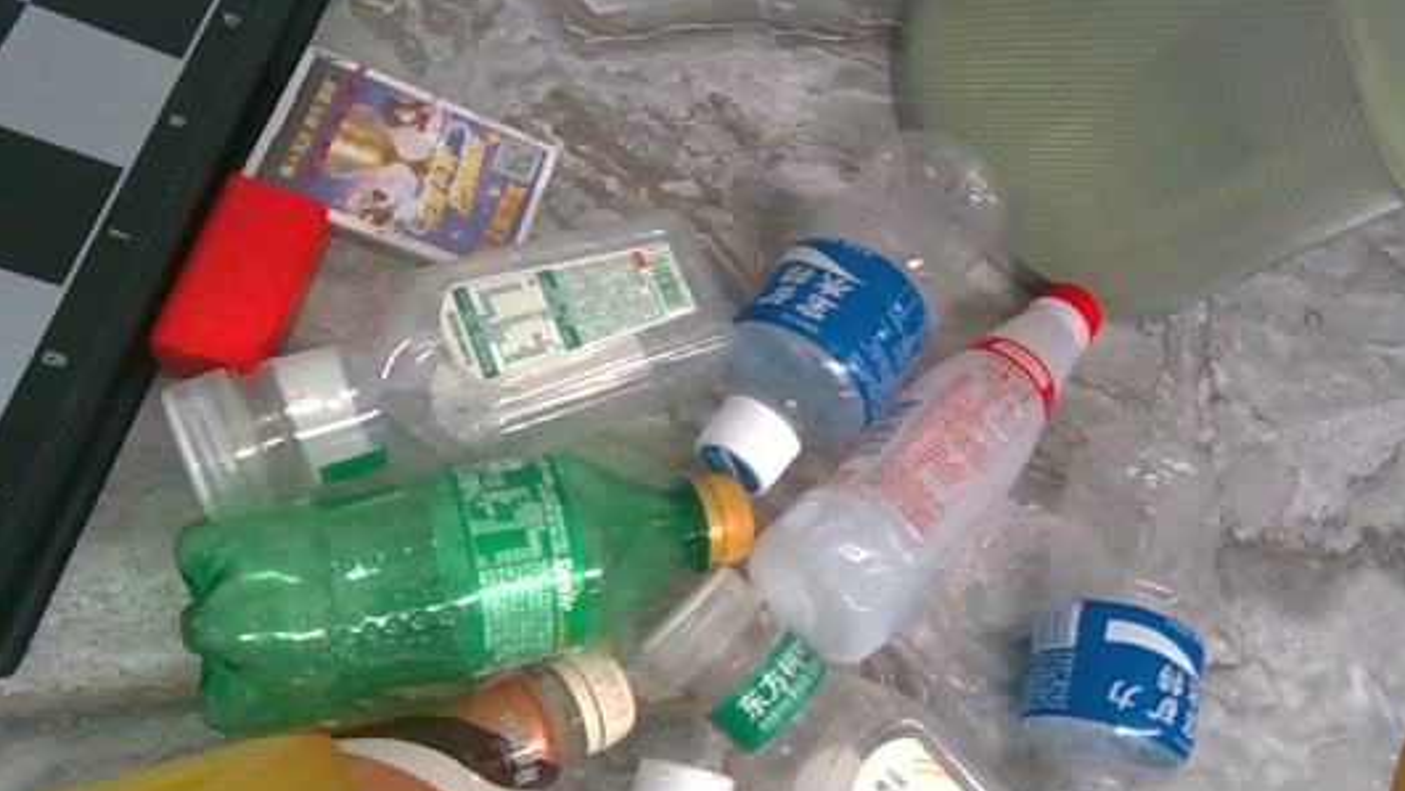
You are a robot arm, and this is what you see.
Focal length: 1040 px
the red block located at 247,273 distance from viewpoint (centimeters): 30.9
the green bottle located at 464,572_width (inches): 2.3
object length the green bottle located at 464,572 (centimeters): 15.9
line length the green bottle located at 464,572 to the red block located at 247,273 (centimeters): 11.7
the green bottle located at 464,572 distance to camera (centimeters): 28.2
